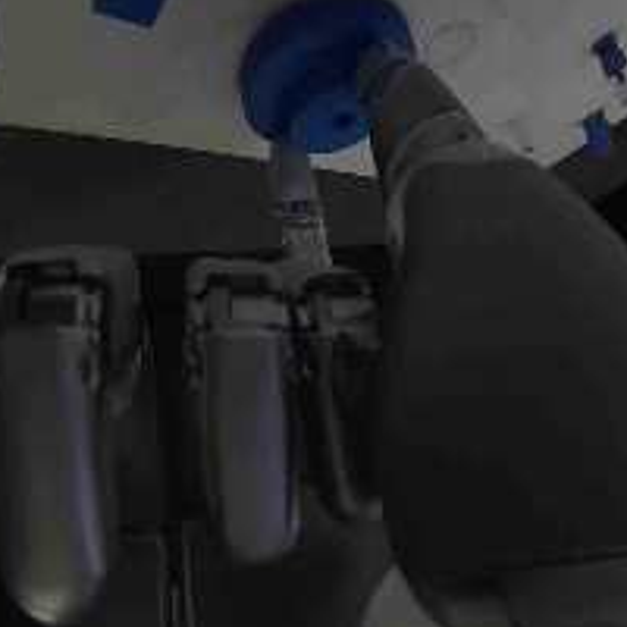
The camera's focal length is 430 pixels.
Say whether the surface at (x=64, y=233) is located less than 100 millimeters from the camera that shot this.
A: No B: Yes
A

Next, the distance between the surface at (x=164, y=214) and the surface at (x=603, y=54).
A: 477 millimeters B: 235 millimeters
B

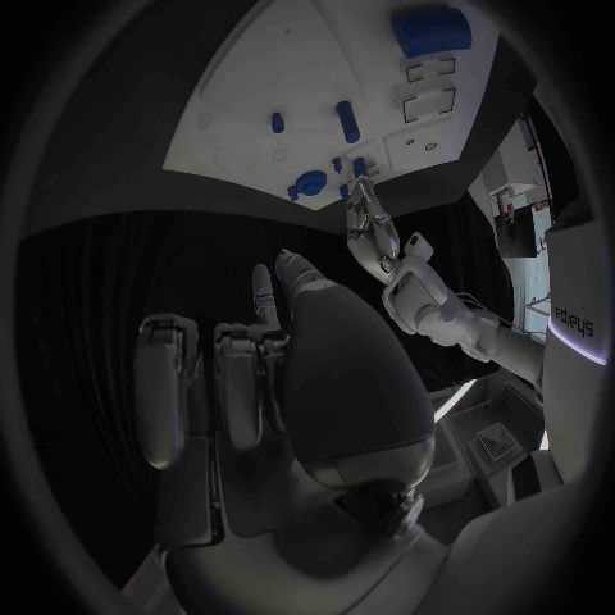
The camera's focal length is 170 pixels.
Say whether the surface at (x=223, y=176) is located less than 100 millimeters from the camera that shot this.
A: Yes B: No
B

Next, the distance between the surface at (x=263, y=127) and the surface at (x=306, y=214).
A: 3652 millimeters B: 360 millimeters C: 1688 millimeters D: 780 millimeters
B

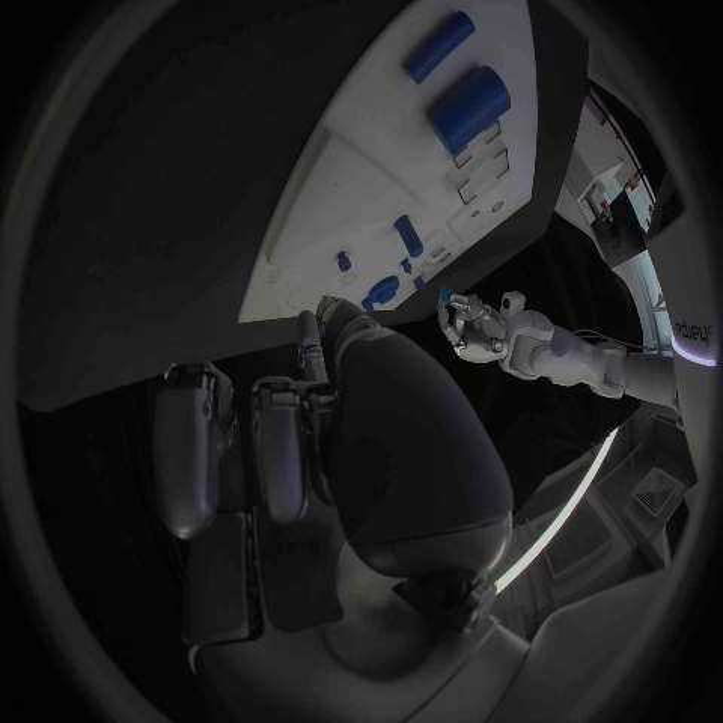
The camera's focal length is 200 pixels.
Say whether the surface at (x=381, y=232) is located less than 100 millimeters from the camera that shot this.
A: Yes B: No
B

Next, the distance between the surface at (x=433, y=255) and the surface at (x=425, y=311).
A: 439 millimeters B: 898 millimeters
A

